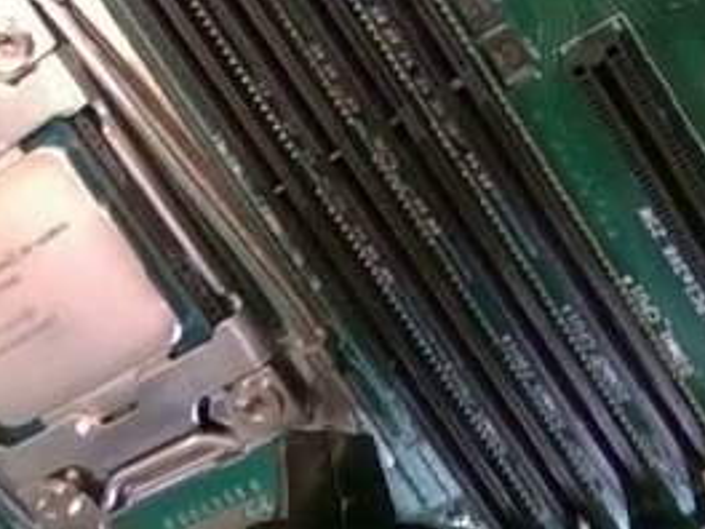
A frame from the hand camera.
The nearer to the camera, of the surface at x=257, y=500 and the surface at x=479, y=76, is the surface at x=479, y=76.
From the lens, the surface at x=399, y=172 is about 15.5 centimetres away.
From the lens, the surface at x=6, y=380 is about 17.8 centimetres away.
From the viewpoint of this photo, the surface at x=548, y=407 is 16.6 centimetres away.
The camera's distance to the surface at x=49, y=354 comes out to 17.4 centimetres.
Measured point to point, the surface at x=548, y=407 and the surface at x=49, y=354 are 8.1 centimetres apart.
